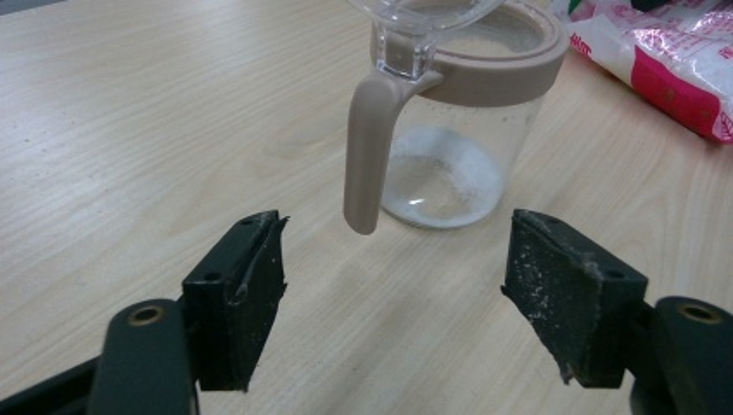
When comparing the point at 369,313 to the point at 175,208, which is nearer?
the point at 369,313

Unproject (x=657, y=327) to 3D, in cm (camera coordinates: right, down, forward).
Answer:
(4.7, 2.0, 6.1)

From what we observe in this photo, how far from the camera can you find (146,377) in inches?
2.06

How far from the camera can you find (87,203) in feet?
0.650

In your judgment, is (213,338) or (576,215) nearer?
(213,338)

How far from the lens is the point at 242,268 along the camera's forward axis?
74 millimetres

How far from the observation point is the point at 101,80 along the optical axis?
11.00 inches

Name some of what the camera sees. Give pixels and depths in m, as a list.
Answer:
- jar (458, 111): 0.142 m

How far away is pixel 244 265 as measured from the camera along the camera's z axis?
76mm

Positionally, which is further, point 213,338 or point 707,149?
point 707,149

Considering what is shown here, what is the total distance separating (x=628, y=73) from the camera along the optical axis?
28.0cm

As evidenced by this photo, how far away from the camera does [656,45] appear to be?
0.264m

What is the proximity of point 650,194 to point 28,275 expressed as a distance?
1.076 ft

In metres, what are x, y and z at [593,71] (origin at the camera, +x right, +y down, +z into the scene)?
(0.196, -0.117, 0.321)

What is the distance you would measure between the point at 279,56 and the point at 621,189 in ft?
0.891

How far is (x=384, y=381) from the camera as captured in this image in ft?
0.474

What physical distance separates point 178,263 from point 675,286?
9.33 inches

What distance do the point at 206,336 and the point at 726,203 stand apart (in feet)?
0.934
